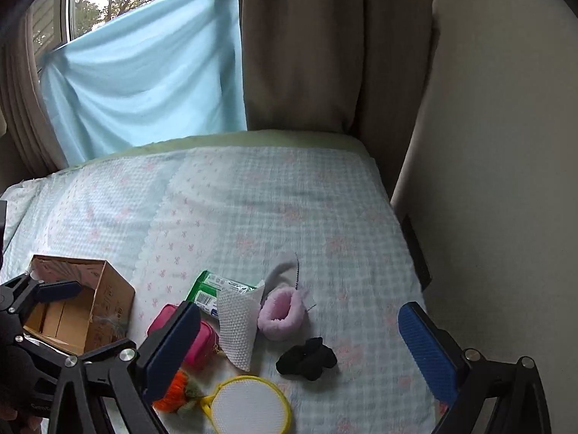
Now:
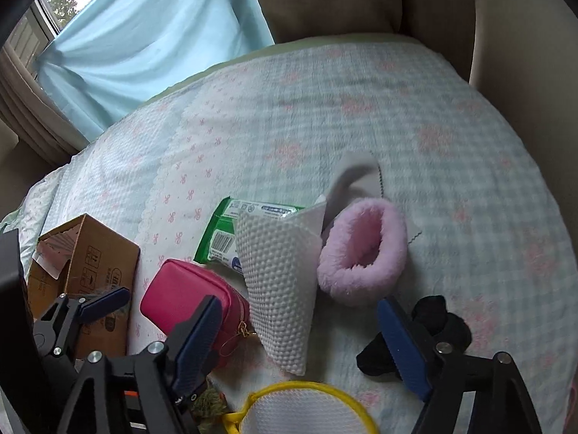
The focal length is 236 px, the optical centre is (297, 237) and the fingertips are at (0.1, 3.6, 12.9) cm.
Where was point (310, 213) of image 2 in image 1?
[256, 292]
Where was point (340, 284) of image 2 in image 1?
[267, 327]
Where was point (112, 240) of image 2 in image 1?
[120, 283]
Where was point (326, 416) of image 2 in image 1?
[261, 394]
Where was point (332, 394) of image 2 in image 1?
[265, 383]
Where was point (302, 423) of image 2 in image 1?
[248, 400]
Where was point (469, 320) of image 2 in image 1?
[341, 352]
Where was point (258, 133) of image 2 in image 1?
[227, 225]
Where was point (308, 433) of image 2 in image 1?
[251, 404]
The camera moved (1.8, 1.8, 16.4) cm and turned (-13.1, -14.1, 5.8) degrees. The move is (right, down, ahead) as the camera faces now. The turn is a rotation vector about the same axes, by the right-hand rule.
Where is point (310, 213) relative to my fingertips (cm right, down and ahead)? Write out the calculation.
In image 1: (256, 292)
Lens distortion: too large to triangulate
Depth ≈ 15.6 cm
Right of the camera = (x - centre x) × depth / focal length = (310 - 297) × 15.6 / 236 = 0.9 cm
Down from the camera = (y - centre y) × depth / focal length = (213 - 237) × 15.6 / 236 = -1.6 cm
Offset = (right, down, depth) - fingertips = (0.9, -1.6, 15.6) - (0.1, 3.6, 12.9) = (0.8, -5.2, 2.7) cm
Would closing now pinch that exact spot? no
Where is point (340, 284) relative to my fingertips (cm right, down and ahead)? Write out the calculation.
In image 1: (267, 327)
Lens distortion: too large to triangulate
Depth ≈ 13.5 cm
Right of the camera = (x - centre x) × depth / focal length = (340 - 297) × 13.5 / 236 = 2.5 cm
Down from the camera = (y - centre y) × depth / focal length = (284 - 237) × 13.5 / 236 = 2.7 cm
Offset = (right, down, depth) - fingertips = (2.5, 2.7, 13.5) - (0.1, 3.6, 12.9) = (2.4, -0.9, 0.6) cm
Would closing now pinch that exact spot? maybe
